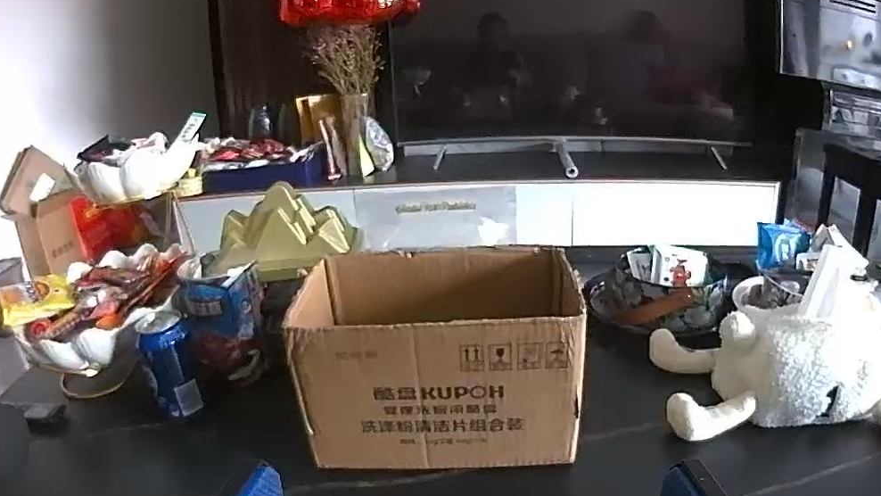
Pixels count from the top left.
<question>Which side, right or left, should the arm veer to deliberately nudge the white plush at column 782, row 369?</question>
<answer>Right</answer>
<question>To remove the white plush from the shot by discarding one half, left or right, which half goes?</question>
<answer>Right</answer>
